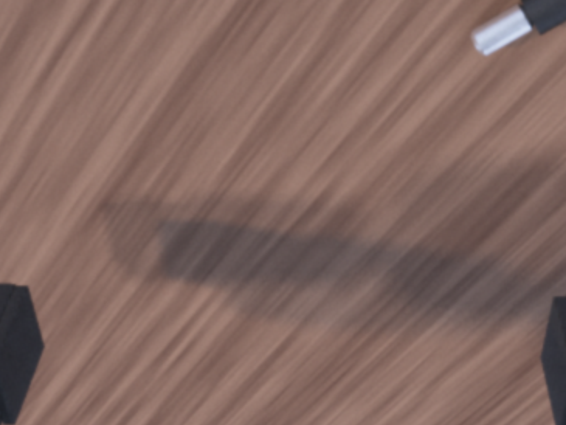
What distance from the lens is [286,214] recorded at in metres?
0.195

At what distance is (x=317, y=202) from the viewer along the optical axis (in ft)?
0.633

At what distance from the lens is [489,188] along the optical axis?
0.191m

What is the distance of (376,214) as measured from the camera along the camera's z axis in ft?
0.640

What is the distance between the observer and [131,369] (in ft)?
0.735

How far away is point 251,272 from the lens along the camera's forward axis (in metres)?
0.205

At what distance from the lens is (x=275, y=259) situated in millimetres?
203

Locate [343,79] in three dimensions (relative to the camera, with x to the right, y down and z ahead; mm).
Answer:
(12, -26, 174)

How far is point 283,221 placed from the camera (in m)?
0.196

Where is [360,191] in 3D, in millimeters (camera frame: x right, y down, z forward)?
(17, -4, 191)

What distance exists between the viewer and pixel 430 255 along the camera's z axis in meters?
0.203
